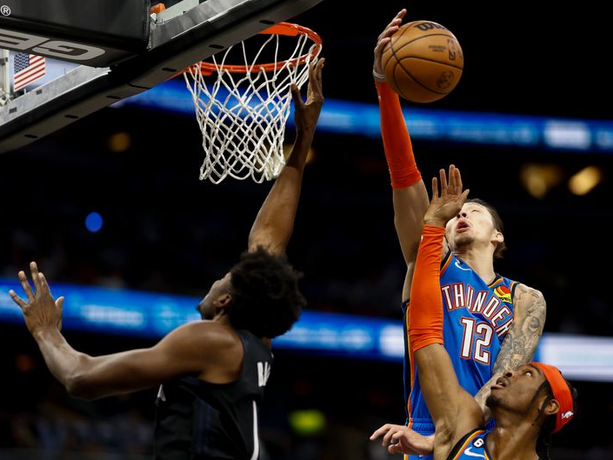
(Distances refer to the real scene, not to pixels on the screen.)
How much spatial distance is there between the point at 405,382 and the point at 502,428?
4.11 feet

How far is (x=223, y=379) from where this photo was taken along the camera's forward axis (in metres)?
5.48

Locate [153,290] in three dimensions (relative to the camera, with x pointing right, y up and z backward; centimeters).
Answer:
(-198, -79, -2370)

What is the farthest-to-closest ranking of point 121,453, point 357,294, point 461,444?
point 357,294 → point 121,453 → point 461,444

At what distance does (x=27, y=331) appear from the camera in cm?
2433

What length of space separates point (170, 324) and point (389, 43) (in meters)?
16.6

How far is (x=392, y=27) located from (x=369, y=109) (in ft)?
70.0

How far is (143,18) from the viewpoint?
6.77 m

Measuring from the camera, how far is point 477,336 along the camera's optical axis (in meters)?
7.52

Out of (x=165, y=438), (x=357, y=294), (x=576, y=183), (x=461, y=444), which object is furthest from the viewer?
(x=576, y=183)

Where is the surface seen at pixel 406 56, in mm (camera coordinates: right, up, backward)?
(387, 673, -7070)

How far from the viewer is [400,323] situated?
25.7 m

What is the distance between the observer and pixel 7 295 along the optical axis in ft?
71.7

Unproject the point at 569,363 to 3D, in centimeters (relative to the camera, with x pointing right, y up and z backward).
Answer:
(373, -188, -2585)

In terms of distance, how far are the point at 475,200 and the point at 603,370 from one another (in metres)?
18.1

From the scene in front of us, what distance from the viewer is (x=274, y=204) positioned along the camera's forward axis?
7.00 metres

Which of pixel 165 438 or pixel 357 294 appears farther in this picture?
pixel 357 294

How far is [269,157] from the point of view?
26.5 ft

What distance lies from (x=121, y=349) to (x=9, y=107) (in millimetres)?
19318

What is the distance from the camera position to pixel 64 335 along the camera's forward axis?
80.5 feet

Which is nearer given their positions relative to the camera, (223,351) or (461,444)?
(223,351)

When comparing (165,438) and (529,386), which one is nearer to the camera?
(165,438)

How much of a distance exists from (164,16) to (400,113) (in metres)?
1.21
